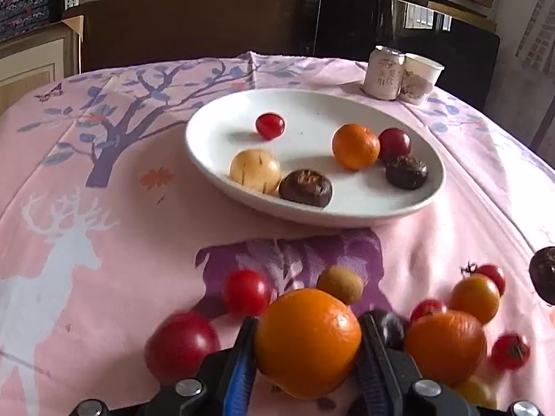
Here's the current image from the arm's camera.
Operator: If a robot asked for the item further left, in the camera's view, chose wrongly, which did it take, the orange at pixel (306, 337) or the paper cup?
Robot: The paper cup
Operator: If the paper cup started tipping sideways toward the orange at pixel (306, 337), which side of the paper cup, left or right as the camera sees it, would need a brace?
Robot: Left
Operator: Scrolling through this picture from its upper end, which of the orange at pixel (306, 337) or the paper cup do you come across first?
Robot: The paper cup
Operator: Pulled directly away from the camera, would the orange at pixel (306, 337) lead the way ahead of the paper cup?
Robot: No
